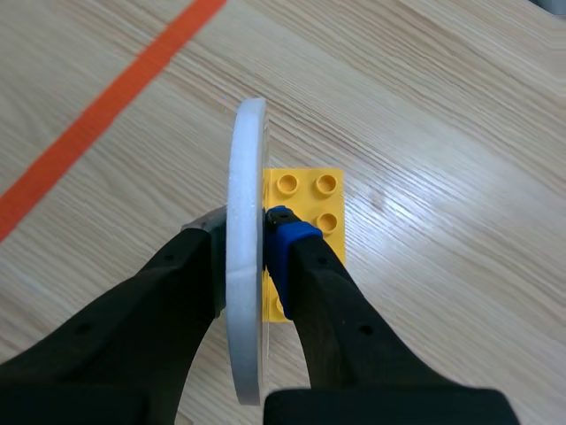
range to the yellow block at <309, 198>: 0.153m
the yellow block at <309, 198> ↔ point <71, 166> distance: 0.165m
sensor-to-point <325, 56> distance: 0.263m
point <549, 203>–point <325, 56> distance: 0.198m
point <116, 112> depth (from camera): 0.234m
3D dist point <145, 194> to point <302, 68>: 0.145m
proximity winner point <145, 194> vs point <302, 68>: point <145, 194>
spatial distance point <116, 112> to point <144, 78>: 0.032m
